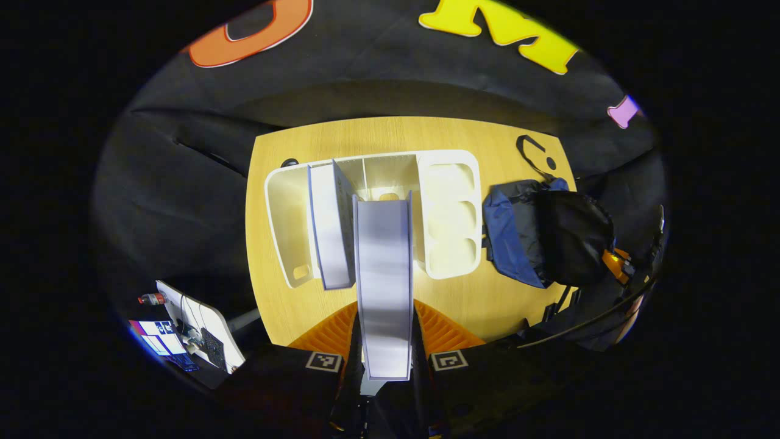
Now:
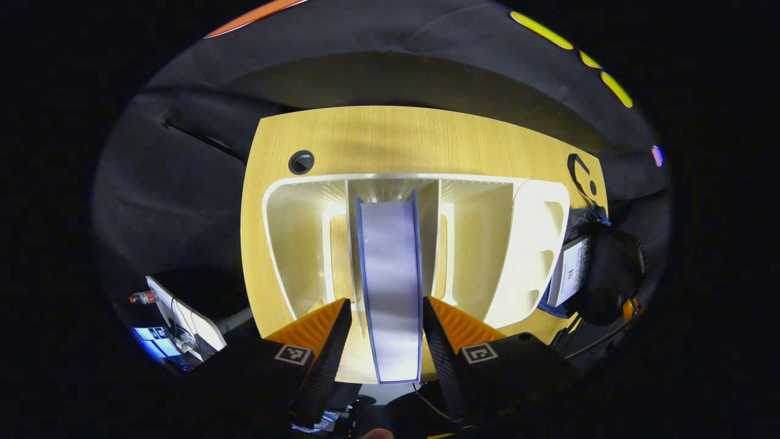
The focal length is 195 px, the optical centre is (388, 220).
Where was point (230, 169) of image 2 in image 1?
[232, 181]
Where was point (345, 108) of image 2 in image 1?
[319, 124]
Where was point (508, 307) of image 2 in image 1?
[447, 252]
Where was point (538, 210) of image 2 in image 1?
[445, 169]
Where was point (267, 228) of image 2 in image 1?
[268, 197]
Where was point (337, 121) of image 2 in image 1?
[314, 134]
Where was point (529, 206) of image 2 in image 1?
[434, 167]
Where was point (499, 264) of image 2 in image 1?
[422, 212]
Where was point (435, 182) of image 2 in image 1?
[361, 160]
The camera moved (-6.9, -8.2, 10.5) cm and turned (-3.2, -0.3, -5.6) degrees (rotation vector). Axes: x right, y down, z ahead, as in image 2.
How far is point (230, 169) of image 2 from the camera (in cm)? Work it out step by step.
In image 1: (232, 181)
Lens distortion: too large to triangulate
Depth ≈ 52.1 cm
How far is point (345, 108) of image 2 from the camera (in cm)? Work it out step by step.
In image 1: (319, 124)
Lens distortion: too large to triangulate
Depth ≈ 33.7 cm
